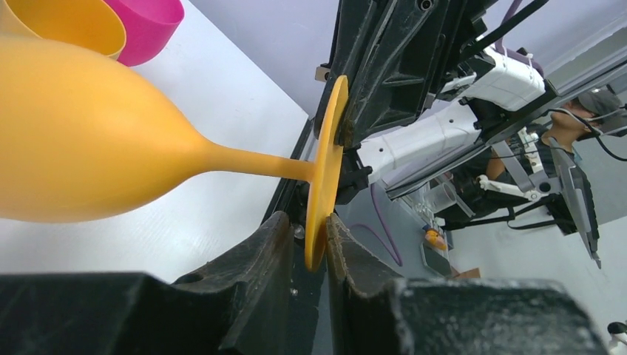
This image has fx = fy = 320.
<question>Can you tell how far pixel (392, 215) is from the camera? Give it in millimeters. Answer in JSON.</question>
<answer>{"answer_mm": 851}</answer>
<question>Is pixel (92, 240) nearer the camera than pixel (198, 189), or is it the reverse? Answer in JSON.</question>
<answer>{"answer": "pixel (92, 240)"}</answer>
<question>Which is further off, pixel (228, 228) or pixel (426, 68)? Answer in JSON.</question>
<answer>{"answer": "pixel (228, 228)"}</answer>
